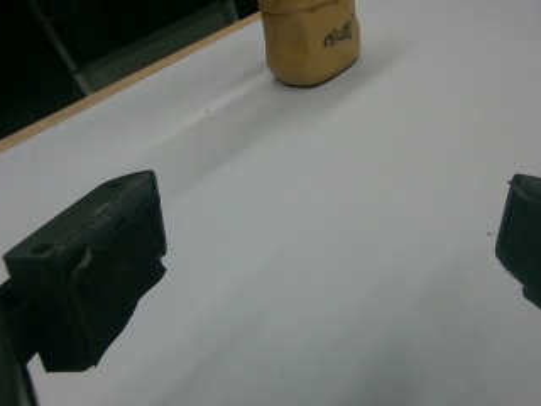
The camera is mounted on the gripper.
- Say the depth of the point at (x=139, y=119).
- The depth is 35.0 centimetres.
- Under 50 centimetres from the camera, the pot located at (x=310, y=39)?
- yes
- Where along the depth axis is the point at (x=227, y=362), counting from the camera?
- It's roughly 15.1 centimetres from the lens.
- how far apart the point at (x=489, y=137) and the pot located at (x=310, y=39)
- I'd say 15.1 centimetres.
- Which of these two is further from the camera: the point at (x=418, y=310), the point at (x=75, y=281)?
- Looks like the point at (x=418, y=310).
